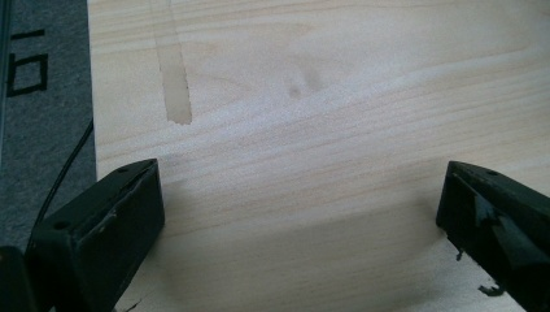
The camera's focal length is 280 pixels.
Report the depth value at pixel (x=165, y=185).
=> About 4 in.
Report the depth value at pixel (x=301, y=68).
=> About 4 in.
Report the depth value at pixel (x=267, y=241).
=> About 4 in.
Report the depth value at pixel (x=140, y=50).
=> About 4 in.
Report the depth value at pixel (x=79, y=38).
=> About 34 in.
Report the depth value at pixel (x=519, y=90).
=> About 4 in.
